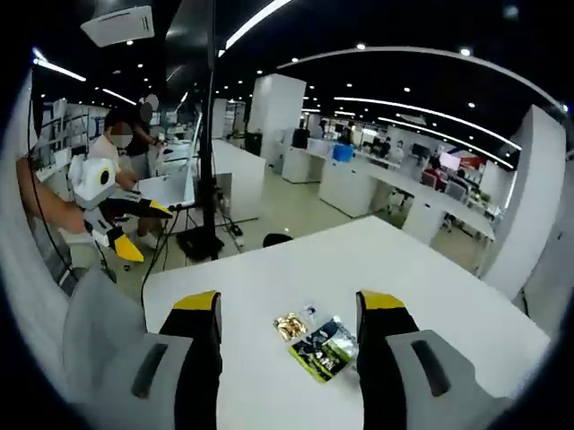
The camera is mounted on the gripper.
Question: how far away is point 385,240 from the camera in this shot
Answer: Around 82.2 cm

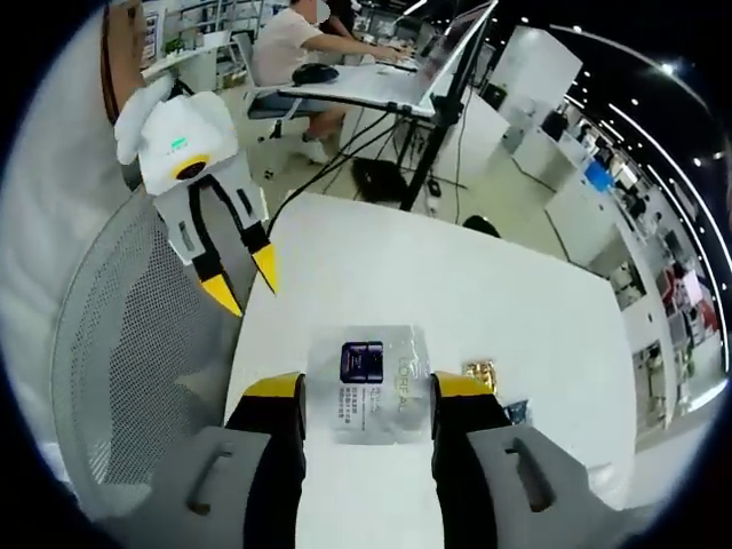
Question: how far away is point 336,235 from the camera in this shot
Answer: Around 37.8 cm

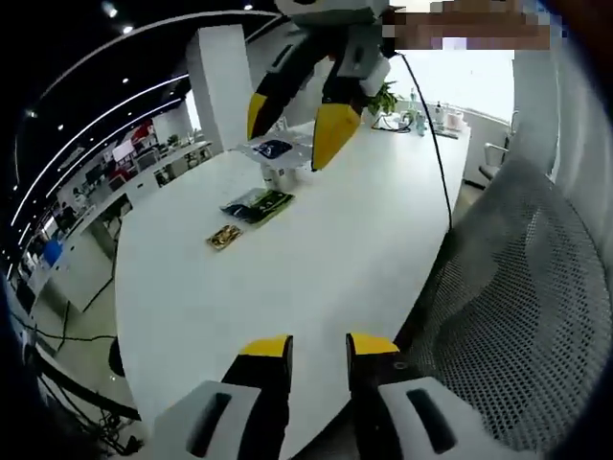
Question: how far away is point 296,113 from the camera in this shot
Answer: Around 279.6 cm

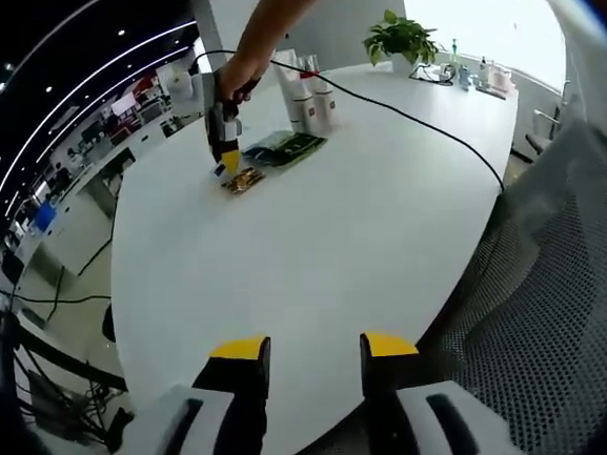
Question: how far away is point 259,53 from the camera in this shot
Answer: Around 25.6 cm

